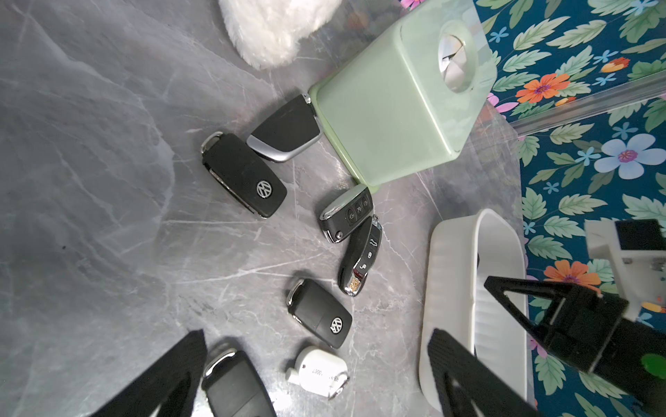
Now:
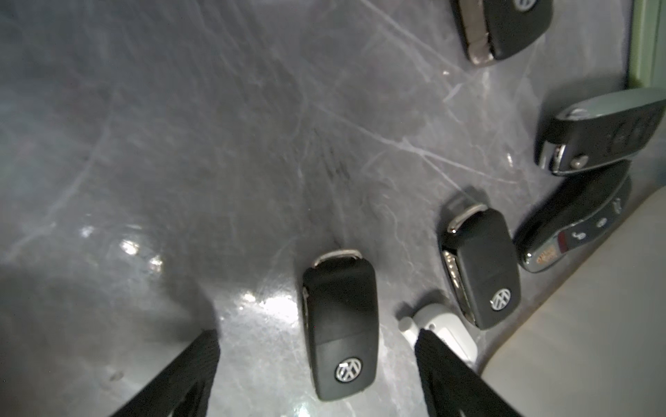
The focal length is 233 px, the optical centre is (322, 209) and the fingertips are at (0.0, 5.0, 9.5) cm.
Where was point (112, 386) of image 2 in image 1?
out of view
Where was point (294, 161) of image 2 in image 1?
[171, 319]
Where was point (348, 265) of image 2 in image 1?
[227, 362]
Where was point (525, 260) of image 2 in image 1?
[345, 291]
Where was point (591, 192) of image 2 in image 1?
[359, 241]
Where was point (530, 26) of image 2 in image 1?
[275, 199]
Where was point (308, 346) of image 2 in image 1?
out of view
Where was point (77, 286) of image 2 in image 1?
out of view
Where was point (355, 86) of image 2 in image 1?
[197, 261]
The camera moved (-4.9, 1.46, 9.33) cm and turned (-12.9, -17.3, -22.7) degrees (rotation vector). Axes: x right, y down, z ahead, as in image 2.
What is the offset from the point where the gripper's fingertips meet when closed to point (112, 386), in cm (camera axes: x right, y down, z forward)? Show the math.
Match in image 1: out of view, so can't triangulate
Depth ≈ 9.3 cm
Right of the camera ≈ -8.4 cm
Down from the camera ≈ 6.6 cm
From the fingertips = (right, down, depth) - fingertips = (-8.4, 6.6, 9.3) - (0.0, 5.0, 9.5) = (-8.4, 1.6, -0.2) cm
Between the fingers? no
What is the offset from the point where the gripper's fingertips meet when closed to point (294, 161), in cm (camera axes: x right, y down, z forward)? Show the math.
Match in image 1: (171, 319)
Lens distortion: small
Without the rotation = (171, 319) rotated by (12.9, 17.3, 22.7) degrees = (245, 210)
Disparity in x = 245 - 294 = -49 px
Pixels from centre = 245 - 322 = -77 px
Depth = (focal length × move right - pixels from centre × move ahead) / disparity = (233 × (-4.9) - (-77) × 9.33) / (-49) = (-1141.7 - (-718.41)) / (-49) = -423.29 / (-49) = 8.6 cm
Right of the camera = (x - centre x) × depth / focal length = (294 - 322) × 8.6 / 233 = -1.0 cm
Down from the camera = (y - centre y) × depth / focal length = (161 - 209) × 8.6 / 233 = -1.8 cm
From the fingertips = (right, down, depth) - fingertips = (-1.0, -1.8, 8.6) - (0.0, 5.0, 9.5) = (-1.0, -6.8, -0.9) cm
Between the fingers? no
